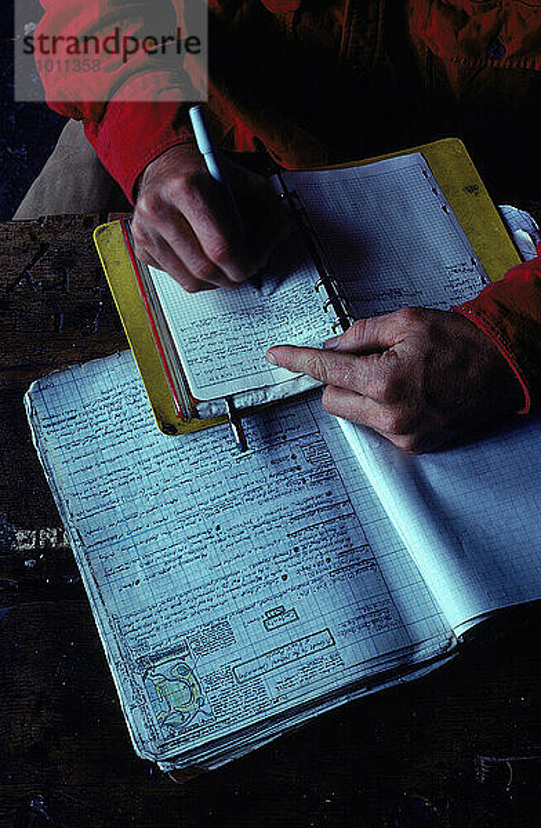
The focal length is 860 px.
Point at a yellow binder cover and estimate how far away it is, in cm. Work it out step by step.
Position in the image: (454, 192)
Opposite edges: (127, 337), (487, 196)
Span in pixels = √((487 − 127)² + (337 − 196)²) = 387 px
True span ≈ 23.0 cm
Depth = focal length × true span / span in pixels = 860 × 23.0 / 387 = 51.1 cm
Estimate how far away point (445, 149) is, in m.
0.540
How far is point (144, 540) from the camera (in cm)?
44.7
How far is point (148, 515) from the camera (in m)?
0.452
